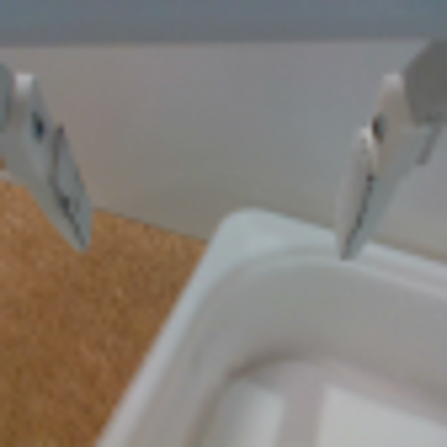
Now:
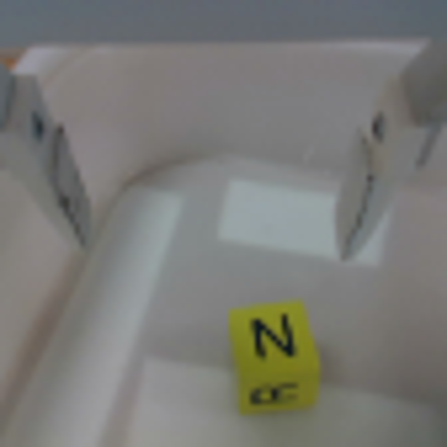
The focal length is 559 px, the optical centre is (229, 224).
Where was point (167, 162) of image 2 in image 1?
[271, 360]
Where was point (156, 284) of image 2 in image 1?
out of view
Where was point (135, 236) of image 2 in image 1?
[243, 443]
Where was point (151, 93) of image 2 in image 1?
[275, 307]
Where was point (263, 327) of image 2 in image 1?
out of view
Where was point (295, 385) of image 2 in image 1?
out of view
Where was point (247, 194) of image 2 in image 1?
[346, 409]
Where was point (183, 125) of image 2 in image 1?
[293, 331]
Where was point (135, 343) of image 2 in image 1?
out of view
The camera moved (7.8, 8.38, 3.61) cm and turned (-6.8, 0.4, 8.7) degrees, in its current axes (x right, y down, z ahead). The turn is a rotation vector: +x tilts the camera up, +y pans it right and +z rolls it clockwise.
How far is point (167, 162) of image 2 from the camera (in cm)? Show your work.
In image 1: (271, 360)
Lens distortion: small
Corrected for the turn = (271, 360) rotated by (6.8, -0.4, -8.7) degrees = (281, 284)
Disparity in y = 284 - 162 = 122 px
Pixels from centre = 284 - 224 = 60 px
Depth = (focal length · move down - pixels from centre · move ahead) / disparity = (559 · 8.38 - 60 · 3.61) / 122 = (4684.42 - 216.6) / 122 = 4467.82 / 122 = 36.6 cm
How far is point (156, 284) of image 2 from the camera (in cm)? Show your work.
In image 1: out of view, so can't triangulate
Depth by eye ≈ 30.3 cm
